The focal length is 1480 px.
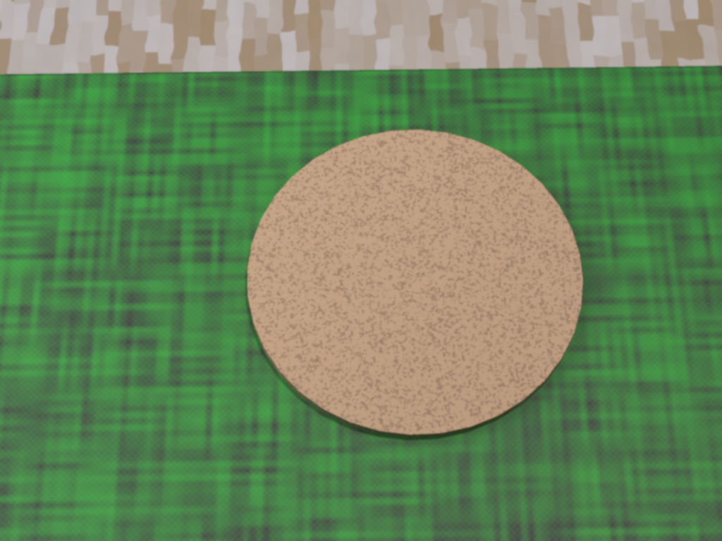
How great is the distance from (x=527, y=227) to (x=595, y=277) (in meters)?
0.024

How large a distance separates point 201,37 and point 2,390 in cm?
95.2

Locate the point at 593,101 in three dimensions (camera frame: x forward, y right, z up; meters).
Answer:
(0.446, 0.070, 0.051)

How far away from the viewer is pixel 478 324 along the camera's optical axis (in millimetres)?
411

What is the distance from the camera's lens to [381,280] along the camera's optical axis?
1.368 ft

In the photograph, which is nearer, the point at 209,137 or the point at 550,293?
the point at 550,293

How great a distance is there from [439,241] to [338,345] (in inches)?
1.69

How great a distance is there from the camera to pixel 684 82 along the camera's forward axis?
44.9 cm

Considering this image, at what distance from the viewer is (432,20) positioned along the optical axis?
4.376 ft

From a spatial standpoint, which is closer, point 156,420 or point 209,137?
point 156,420

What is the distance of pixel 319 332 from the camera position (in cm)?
41.1

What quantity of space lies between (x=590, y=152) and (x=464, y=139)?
38 millimetres

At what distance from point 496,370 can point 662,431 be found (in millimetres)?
48

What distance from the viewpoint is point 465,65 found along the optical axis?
1.313 m

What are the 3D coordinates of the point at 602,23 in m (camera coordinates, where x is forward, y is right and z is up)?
(1.331, 0.217, 0.222)

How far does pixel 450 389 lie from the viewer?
0.403 m

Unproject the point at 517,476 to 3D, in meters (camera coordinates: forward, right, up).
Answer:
(0.397, 0.042, -0.055)

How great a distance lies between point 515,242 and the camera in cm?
42.2

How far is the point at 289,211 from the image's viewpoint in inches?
16.79

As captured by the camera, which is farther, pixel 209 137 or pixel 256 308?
pixel 209 137
